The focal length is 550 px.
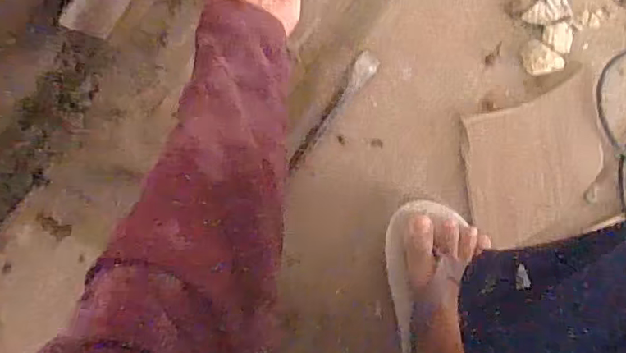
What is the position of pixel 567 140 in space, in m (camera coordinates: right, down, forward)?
(0.258, -0.036, 0.529)

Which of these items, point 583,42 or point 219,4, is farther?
point 583,42

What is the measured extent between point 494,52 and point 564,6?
0.266ft

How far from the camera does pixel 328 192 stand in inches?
21.34

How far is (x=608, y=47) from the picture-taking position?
51.7cm

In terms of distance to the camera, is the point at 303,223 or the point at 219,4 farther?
the point at 303,223

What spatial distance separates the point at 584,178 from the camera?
1.754ft

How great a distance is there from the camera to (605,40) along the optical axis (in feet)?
1.698

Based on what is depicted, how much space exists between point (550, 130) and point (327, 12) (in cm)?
25.0

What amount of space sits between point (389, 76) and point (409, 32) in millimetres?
48

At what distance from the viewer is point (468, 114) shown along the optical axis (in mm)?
528

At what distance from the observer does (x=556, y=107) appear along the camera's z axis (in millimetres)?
523

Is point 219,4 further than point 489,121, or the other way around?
point 489,121

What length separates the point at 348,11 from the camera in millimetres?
519

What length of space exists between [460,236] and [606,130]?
7.40 inches

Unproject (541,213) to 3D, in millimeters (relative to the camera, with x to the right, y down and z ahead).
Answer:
(234, 38, 540)

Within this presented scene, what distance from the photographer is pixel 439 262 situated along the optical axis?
0.517 meters

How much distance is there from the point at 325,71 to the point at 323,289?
210 mm

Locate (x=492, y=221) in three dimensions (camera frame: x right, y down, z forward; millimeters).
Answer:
(182, 45, 541)

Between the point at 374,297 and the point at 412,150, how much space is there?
5.88 inches

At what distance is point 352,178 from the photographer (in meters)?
0.544
